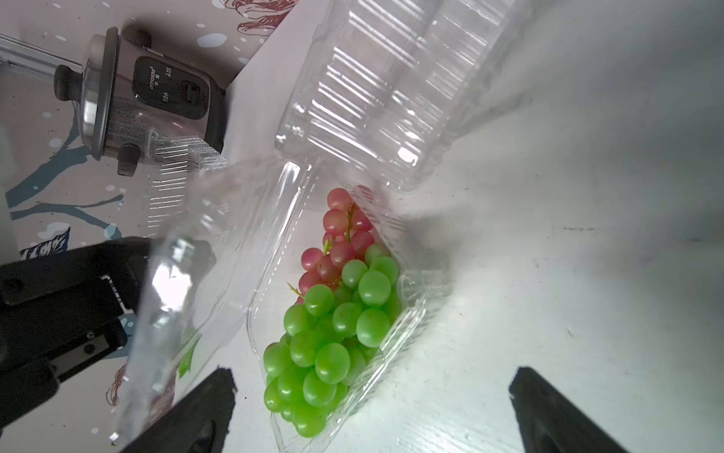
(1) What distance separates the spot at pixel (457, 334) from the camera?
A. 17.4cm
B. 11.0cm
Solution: A
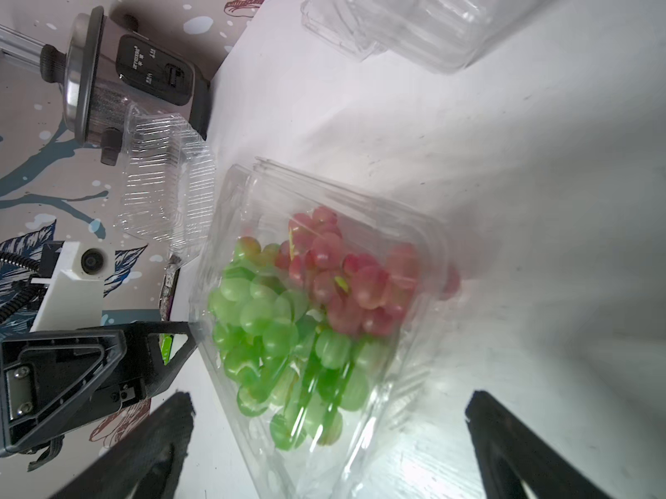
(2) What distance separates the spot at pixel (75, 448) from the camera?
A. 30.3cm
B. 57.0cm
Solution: B
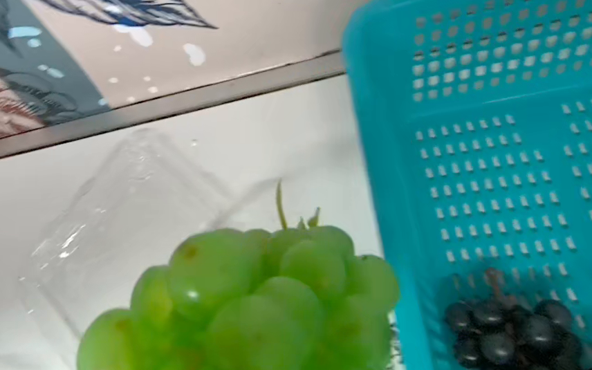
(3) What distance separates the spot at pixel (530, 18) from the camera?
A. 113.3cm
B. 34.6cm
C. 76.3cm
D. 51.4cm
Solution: B
